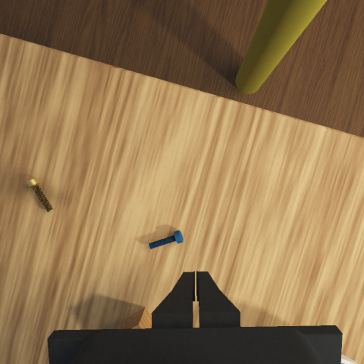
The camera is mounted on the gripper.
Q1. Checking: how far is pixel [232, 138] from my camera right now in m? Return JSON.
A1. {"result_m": 0.236}

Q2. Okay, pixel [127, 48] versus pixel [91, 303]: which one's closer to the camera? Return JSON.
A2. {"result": "pixel [91, 303]"}

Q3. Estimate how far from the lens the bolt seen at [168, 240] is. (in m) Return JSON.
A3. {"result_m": 0.237}

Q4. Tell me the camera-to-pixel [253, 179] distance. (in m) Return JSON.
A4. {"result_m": 0.237}

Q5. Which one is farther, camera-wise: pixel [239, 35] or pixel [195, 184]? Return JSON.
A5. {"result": "pixel [239, 35]"}

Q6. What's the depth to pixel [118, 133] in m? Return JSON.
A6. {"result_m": 0.242}

